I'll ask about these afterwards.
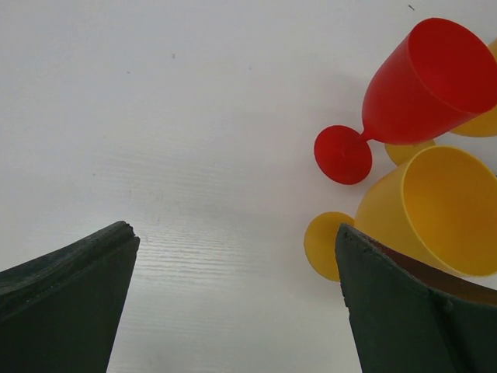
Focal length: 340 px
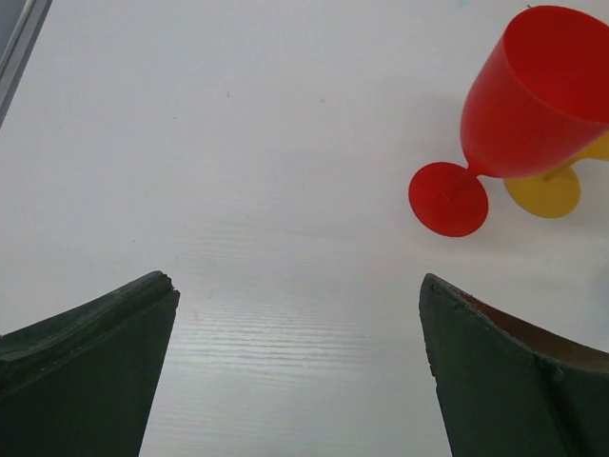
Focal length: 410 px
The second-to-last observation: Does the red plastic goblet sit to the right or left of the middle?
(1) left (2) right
2
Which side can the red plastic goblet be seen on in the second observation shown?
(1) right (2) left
1
